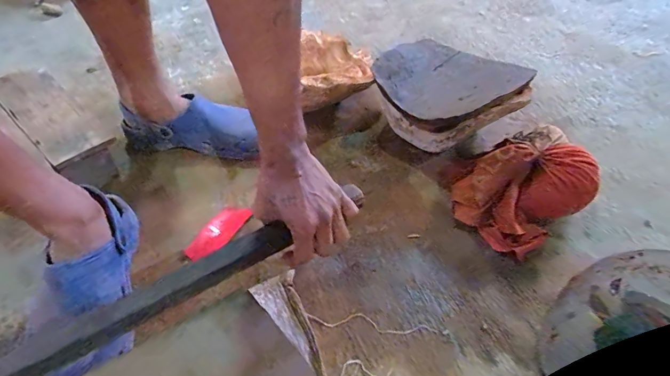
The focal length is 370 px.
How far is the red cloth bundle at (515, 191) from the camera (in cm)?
58.3
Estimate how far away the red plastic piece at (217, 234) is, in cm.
56.4
